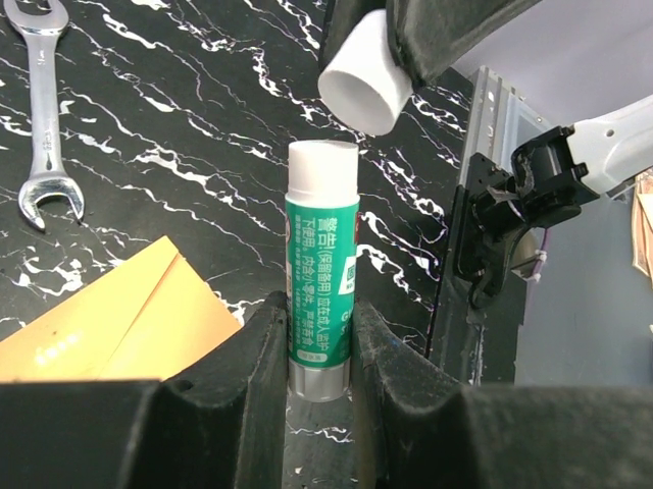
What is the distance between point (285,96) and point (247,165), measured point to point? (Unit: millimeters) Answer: 108
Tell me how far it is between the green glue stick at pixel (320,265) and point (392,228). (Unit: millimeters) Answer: 388
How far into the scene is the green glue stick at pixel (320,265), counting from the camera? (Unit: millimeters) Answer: 112
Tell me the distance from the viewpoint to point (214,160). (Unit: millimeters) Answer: 417
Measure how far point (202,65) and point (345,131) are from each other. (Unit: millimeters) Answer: 169
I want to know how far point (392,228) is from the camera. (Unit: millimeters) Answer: 492
